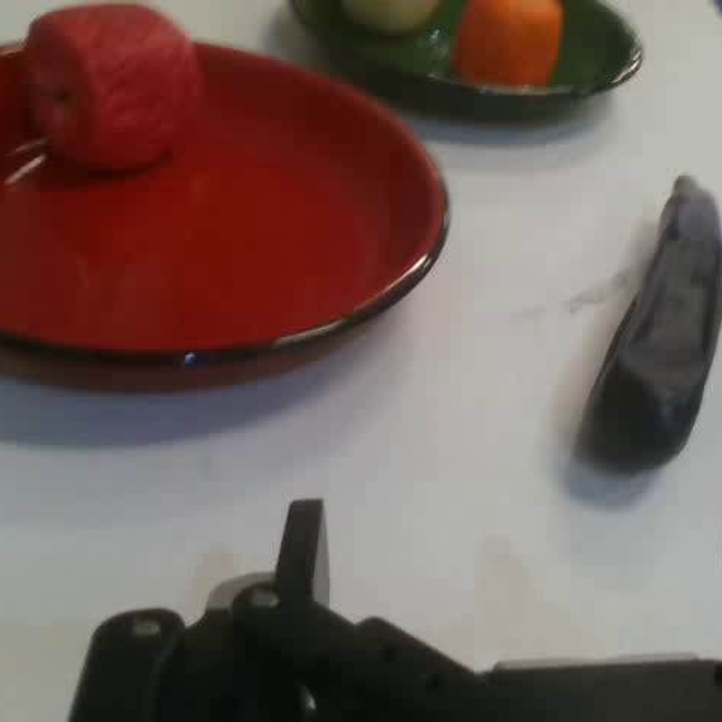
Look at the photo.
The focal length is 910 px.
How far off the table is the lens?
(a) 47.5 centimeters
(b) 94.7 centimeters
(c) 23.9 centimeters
(c)

